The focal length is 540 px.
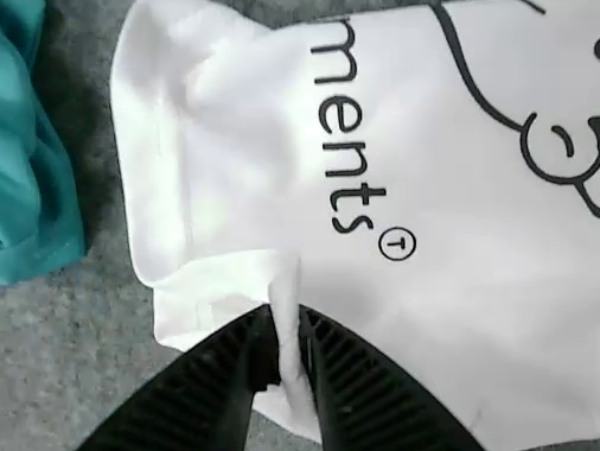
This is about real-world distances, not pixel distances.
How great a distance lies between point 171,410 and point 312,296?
0.251ft

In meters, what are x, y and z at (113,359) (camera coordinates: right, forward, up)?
(-0.066, 0.191, -0.047)

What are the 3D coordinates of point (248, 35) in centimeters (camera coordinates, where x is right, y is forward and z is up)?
(-1.4, 15.0, 5.3)

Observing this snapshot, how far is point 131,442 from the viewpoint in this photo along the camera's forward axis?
0.284ft

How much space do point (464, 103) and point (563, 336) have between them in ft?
0.257

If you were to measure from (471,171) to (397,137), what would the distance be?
0.078ft

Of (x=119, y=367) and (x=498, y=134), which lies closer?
(x=498, y=134)

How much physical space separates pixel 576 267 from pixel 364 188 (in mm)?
68

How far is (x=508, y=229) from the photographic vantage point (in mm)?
158

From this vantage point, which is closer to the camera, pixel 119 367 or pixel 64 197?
pixel 64 197

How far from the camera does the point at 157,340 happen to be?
0.170m

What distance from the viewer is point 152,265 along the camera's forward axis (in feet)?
0.527

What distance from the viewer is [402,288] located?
16.6 centimetres

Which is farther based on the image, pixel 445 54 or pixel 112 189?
pixel 112 189

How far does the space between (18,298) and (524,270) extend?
167 mm

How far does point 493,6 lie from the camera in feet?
0.487

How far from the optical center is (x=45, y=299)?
187mm

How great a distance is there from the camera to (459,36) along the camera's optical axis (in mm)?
150

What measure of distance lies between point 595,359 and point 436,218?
69 millimetres

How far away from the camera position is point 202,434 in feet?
0.292

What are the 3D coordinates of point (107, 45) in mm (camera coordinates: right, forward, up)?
(-60, 171, 56)
